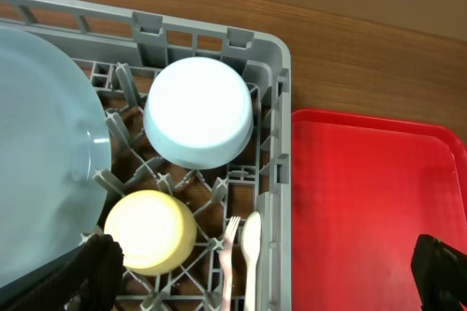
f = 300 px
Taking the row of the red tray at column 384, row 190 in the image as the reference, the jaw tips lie below it.
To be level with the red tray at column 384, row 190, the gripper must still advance 0.27 m.
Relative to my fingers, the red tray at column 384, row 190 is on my right.
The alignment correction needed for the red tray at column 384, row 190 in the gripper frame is 0.16 m to the right and 0.17 m down.
